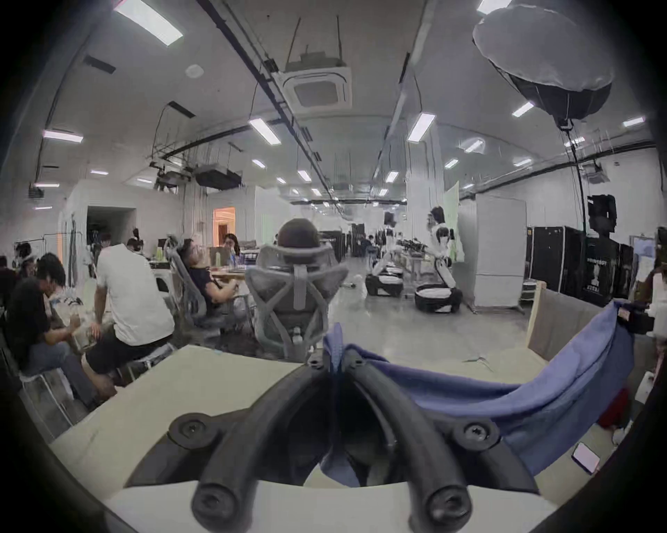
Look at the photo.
Q: The surface at (484, 295) vs the surface at (400, 175): is the first one nearer the camera?
A: yes
Q: Could you estimate how far the surface at (307, 246) is from the camera? I need it in m. No need to be exact.
A: approximately 0.9 m
Q: Can you tell if the surface at (273, 265) is more than 1.7 m away from the camera?
A: no
Q: camera to the surface at (446, 154) distance pls
I need it in m. No need to be exact.
A: approximately 5.2 m
Q: depth from camera for the surface at (205, 183)
I need it in m. No need to be exact.
A: approximately 5.4 m
